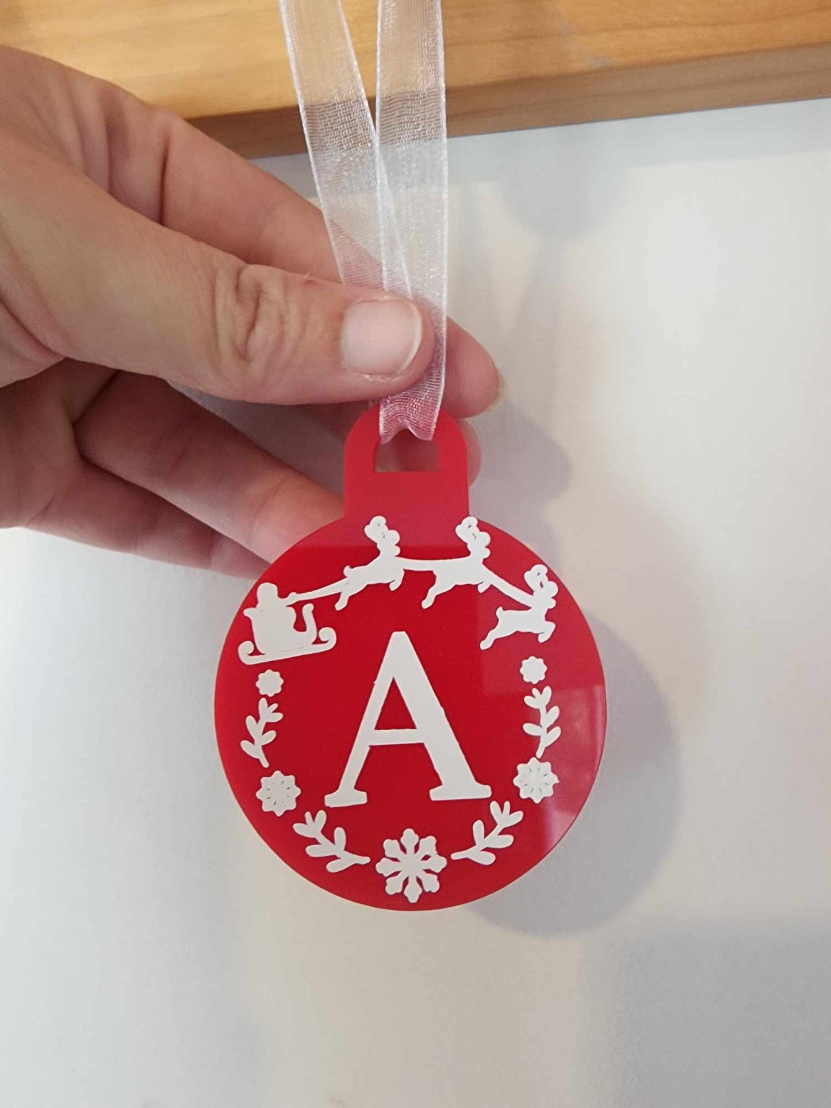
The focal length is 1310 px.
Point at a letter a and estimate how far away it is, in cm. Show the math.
Location: (422, 730)
Endpoints: (391, 635), (431, 799)
Size in the image = √((431 - 391)² + (799 - 635)²) = 169 px
Actual size ≈ 3.0 cm
Depth = focal length · actual size / size in the image = 1310 · 3.0 / 169 = 23.3 cm
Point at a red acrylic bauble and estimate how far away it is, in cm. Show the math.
Location: (411, 693)
Endpoints: (376, 409), (420, 905)
Size in the image = √((420 - 376)² + (905 - 409)²) = 498 px
Actual size ≈ 8.9 cm
Depth = focal length · actual size / size in the image = 1310 · 8.9 / 498 = 23.4 cm
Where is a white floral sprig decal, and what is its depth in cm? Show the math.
Location: (540, 705)
Endpoints: (532, 657), (541, 757)
Size in the image = √((541 - 532)² + (757 - 657)²) = 100 px
Actual size ≈ 1.8 cm
Depth = focal length · actual size / size in the image = 1310 · 1.8 / 100 = 23.6 cm
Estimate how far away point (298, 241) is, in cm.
26.8
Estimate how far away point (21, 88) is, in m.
0.250
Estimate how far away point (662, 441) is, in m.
0.260
